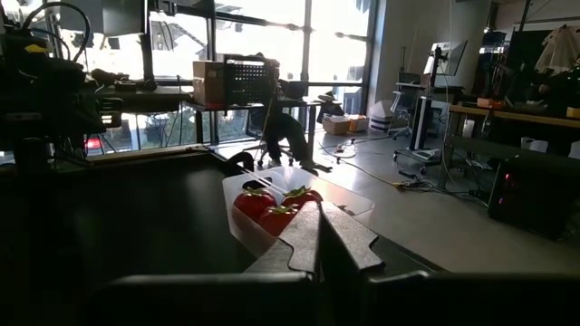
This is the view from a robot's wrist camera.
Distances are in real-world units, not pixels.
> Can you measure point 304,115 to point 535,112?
My estimate is 7.5 feet.
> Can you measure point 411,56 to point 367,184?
My estimate is 10.0 feet.
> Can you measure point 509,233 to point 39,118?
My estimate is 9.0 feet.
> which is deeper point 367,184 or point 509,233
Farther: point 367,184
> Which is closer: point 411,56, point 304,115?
That's point 304,115.
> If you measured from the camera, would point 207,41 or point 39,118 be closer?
Closer: point 39,118
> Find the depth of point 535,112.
Depth: 7.7 feet.
